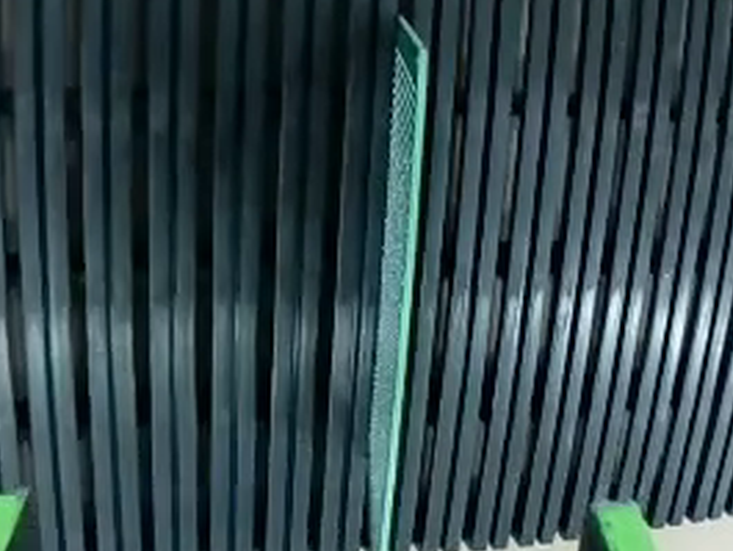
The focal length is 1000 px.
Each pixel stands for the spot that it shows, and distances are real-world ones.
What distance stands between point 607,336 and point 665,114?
65 millimetres

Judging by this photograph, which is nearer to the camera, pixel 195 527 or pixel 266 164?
pixel 266 164

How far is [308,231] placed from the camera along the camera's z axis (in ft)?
0.81

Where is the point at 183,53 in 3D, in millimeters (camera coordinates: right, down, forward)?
(-42, -52, 224)

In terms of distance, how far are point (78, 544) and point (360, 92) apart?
14.4 centimetres

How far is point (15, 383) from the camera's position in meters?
0.24

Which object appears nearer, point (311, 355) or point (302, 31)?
point (302, 31)

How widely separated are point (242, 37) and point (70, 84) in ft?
0.14

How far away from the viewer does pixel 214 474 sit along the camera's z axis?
263 mm

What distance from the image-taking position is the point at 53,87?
0.716ft

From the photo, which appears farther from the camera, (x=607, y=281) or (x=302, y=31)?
(x=607, y=281)

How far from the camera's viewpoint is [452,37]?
0.24 m

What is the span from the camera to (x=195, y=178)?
23.5 centimetres

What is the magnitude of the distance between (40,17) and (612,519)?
16.4cm

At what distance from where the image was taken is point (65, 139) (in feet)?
0.73

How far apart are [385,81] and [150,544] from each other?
14.3 cm

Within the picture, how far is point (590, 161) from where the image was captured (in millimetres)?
262

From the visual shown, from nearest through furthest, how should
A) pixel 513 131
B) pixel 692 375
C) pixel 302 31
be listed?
pixel 302 31, pixel 513 131, pixel 692 375

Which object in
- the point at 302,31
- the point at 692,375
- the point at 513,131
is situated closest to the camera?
the point at 302,31

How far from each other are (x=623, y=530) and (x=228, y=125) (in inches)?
5.53

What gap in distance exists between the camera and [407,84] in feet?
0.76

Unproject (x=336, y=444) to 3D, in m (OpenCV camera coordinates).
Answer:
(-0.008, 0.047, 0.270)

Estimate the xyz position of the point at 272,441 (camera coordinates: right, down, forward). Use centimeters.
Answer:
(-2.5, 4.5, 26.4)
